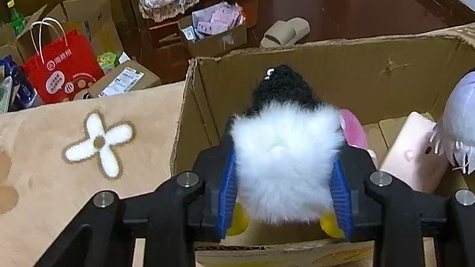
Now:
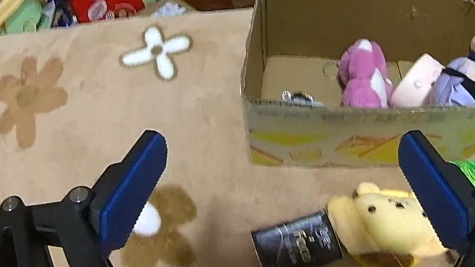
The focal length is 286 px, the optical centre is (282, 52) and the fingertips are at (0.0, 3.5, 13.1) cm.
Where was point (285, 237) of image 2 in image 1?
out of view
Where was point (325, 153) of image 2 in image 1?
[301, 265]
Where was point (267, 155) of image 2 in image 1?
out of view
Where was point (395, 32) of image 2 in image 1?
[369, 91]
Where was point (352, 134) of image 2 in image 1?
[329, 253]
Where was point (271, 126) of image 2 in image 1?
[224, 261]
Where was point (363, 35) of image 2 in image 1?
[330, 104]
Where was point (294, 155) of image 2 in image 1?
out of view
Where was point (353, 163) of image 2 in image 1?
[339, 264]
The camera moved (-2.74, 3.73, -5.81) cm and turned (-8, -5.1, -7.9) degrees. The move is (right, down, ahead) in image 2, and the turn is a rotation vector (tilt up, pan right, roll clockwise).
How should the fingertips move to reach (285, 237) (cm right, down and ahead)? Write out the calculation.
Match in image 1: out of view, so can't triangulate
Depth by eye ~ 19.0 cm
Right of the camera ~ 0.2 cm
Down from the camera ~ 14.6 cm
From the fingertips = (right, down, depth) - fingertips = (0.2, 14.6, 19.0) - (0.0, 3.5, 13.1) = (0.2, 11.1, 5.9) cm
Between the fingers? no
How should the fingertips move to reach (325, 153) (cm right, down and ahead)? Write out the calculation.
Match in image 1: (301, 265)
Lens distortion: too large to triangulate
Depth by eye ~ 22.9 cm
Right of the camera ~ 3.6 cm
Down from the camera ~ 8.6 cm
From the fingertips = (right, down, depth) - fingertips = (3.6, 8.6, 22.9) - (0.0, 3.5, 13.1) = (3.6, 5.1, 9.8) cm
Between the fingers? no
